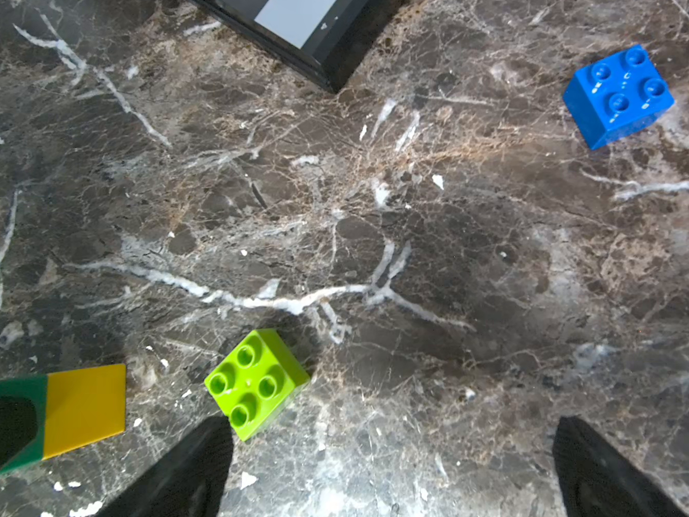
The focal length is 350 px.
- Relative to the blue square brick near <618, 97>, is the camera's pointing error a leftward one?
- Yes
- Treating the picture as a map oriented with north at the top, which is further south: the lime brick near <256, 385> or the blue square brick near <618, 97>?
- The lime brick
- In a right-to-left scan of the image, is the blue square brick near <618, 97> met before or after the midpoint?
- Before
